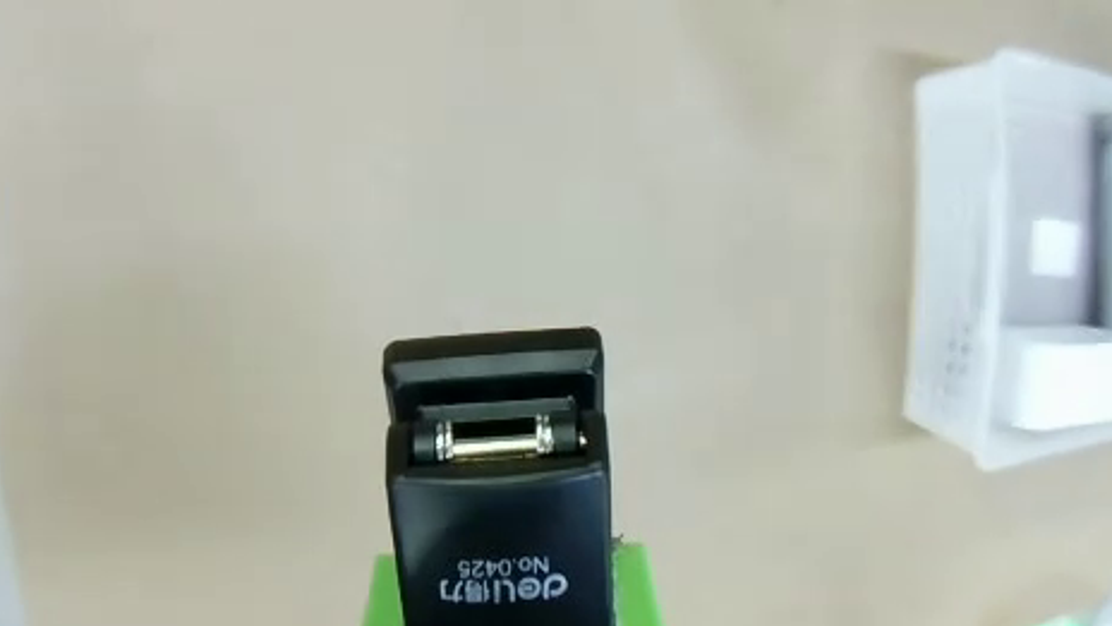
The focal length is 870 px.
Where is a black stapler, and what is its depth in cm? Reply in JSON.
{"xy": [492, 480], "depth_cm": 10.5}
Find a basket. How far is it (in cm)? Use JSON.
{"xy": [950, 313], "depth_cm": 40.8}
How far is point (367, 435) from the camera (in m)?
0.385
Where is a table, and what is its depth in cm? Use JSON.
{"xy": [399, 49], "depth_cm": 36.0}
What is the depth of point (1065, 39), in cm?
44.7
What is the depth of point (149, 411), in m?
0.362
